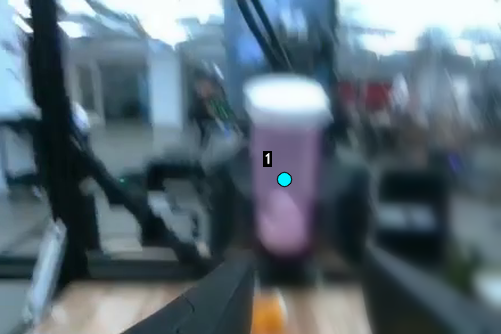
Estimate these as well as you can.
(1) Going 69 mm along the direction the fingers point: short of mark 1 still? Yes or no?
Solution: No.
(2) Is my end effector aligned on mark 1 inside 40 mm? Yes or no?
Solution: Yes.
